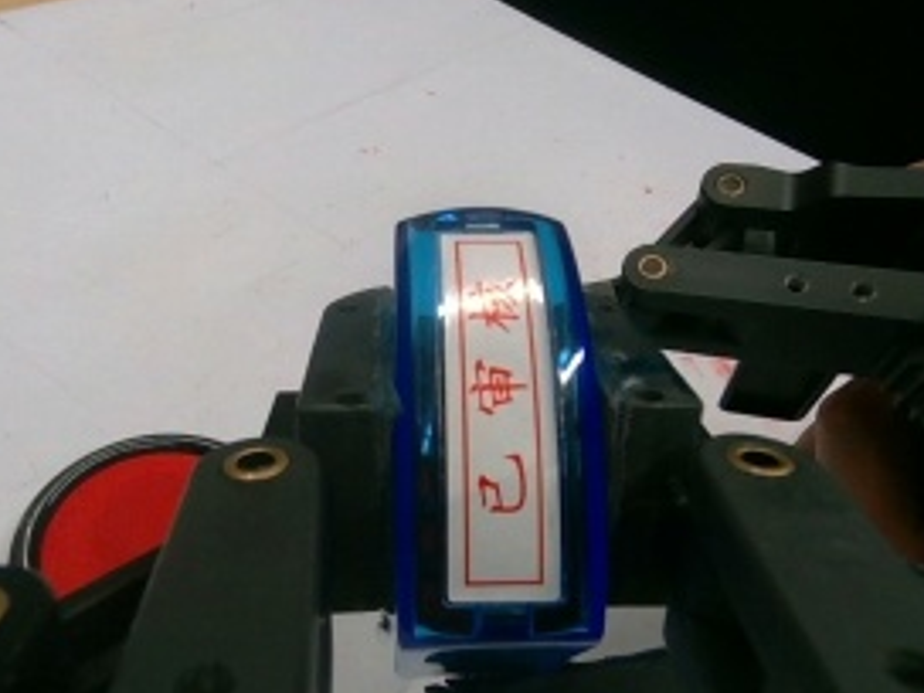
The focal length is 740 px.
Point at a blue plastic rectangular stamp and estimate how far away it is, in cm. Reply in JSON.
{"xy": [497, 426], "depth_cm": 8.8}
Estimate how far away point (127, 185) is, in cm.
29.0
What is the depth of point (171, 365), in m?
0.238
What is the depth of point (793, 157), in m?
0.430
